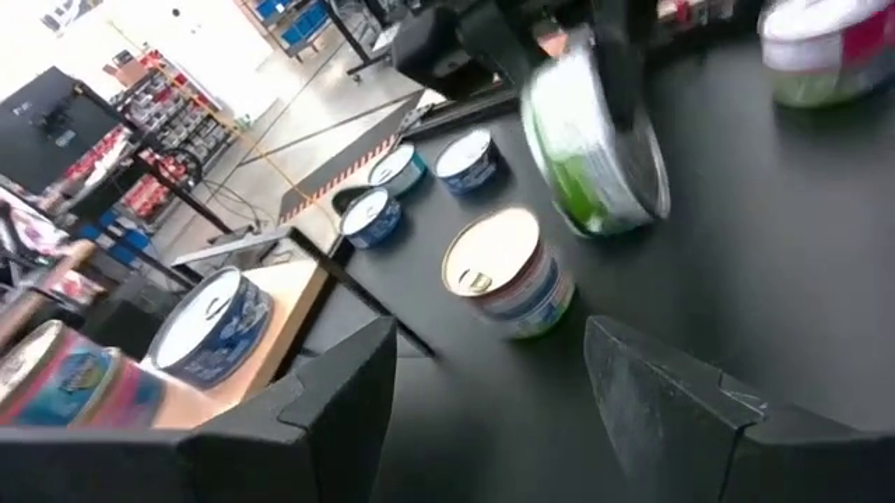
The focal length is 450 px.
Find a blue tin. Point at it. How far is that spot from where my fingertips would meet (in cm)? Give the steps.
Where the fingertips would meet: pixel (493, 334), depth ≈ 11.0 cm
Blue tin: pixel (396, 173), depth ≈ 64.2 cm
Forward = object depth - fingertip depth = 64.2 - 11.0 = 53.2 cm
Right of the fingertips ≈ -8.8 cm
Down from the fingertips ≈ -13.5 cm
Straight-line distance = √(forward² + right² + down²) = √(53.2² + (-8.8)² + (-13.5)²) = 55.6 cm
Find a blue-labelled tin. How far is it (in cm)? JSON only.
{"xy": [206, 340], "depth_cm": 29.1}
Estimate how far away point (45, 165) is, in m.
2.448
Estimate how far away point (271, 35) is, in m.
5.385
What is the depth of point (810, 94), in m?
0.354
